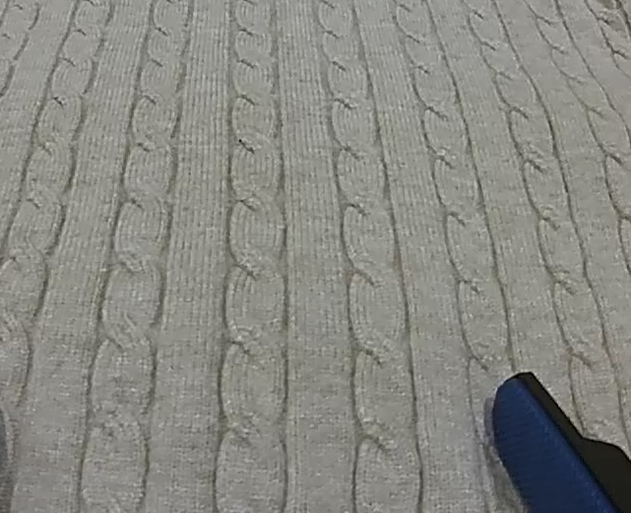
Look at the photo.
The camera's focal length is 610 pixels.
Determine whether the spot at pixel 131,369 is positioned farther from the camera than the spot at pixel 402,262. Write 1 for yes and 0 for no.
Answer:
0
Find the depth of the spot at pixel 540,381. No need to be exact. Don't use digits.
Answer:
Eleven centimetres.
what is distance of the spot at pixel 543,403 to the camera
No need to be exact. Don't use digits.
Answer:
Ten centimetres.
Are the camera and the spot at pixel 591,377 more than 5.1 centimetres apart? Write 1 for yes and 0 for no.
Answer:
1
What depth does the camera see the spot at pixel 115,379 at? No need to be exact. Don't use digits.
Answer:
Eleven centimetres.
Along the viewing direction, how far away is the spot at pixel 350,388? No need to be exact. Don't use digits.
Answer:
Eleven centimetres.
